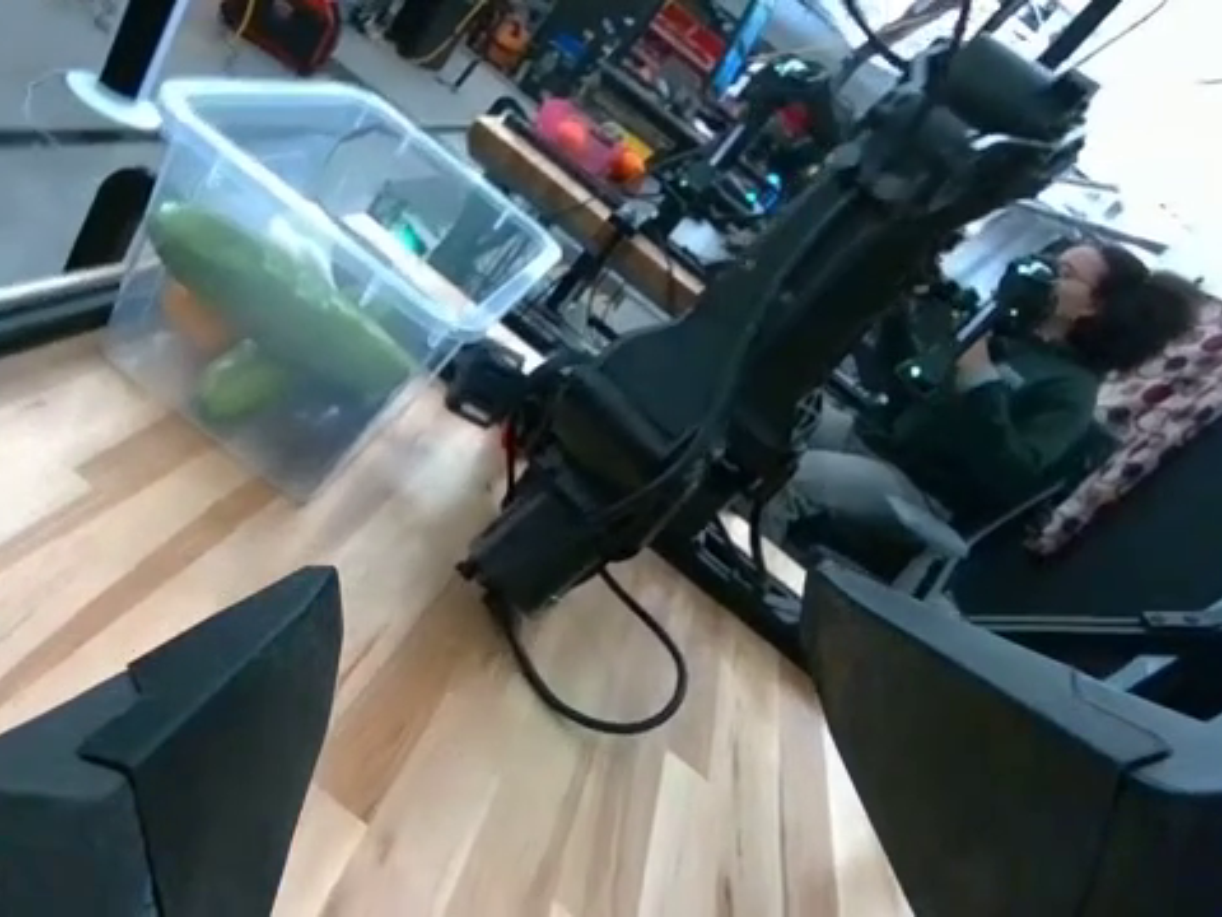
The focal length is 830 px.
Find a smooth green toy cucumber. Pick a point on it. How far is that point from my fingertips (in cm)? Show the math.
Where the fingertips would meet: pixel (582, 609), depth ≈ 11.0 cm
Smooth green toy cucumber: pixel (283, 306), depth ≈ 40.0 cm
Forward = object depth - fingertip depth = 40.0 - 11.0 = 29.0 cm
Right of the fingertips ≈ -11.8 cm
Down from the fingertips ≈ -9.6 cm
Straight-line distance = √(forward² + right² + down²) = √(29.0² + (-11.8)² + (-9.6)²) = 32.7 cm
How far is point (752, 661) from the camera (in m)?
0.64
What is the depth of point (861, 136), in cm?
39.2
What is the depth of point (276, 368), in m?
0.42
